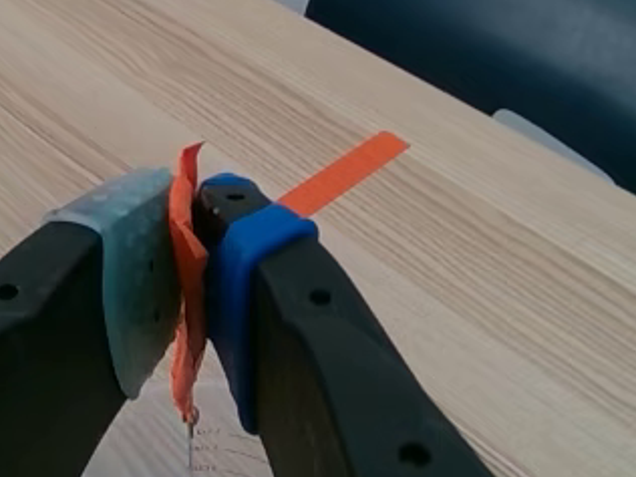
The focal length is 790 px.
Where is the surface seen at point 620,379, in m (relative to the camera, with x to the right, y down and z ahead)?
(0.140, 0.065, 0.379)

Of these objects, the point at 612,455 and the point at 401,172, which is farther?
the point at 401,172

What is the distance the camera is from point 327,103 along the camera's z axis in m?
0.504

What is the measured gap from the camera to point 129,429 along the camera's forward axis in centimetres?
32.1

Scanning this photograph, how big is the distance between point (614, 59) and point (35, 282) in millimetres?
514

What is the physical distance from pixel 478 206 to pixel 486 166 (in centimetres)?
3.8

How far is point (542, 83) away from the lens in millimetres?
558

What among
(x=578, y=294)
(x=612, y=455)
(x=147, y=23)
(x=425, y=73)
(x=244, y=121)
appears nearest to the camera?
(x=612, y=455)

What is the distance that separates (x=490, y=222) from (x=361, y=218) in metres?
0.073

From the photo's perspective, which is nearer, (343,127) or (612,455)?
(612,455)

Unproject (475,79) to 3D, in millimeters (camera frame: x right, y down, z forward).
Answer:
(117, -119, 589)

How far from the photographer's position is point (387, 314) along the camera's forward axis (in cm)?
38.5

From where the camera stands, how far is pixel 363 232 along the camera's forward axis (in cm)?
42.4

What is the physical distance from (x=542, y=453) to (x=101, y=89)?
32.4 cm

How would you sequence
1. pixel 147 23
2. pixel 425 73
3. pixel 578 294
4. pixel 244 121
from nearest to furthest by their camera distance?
pixel 578 294, pixel 244 121, pixel 147 23, pixel 425 73

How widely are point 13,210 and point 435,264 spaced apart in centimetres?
22.0

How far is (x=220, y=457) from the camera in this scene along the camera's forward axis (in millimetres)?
319

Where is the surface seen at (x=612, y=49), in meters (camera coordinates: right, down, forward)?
(0.196, -0.127, 0.531)

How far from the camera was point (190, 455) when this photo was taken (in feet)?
1.040

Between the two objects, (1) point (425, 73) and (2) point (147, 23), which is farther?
(1) point (425, 73)

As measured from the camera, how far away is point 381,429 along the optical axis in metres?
0.069

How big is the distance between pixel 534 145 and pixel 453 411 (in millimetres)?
217

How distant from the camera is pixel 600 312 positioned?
1.335ft
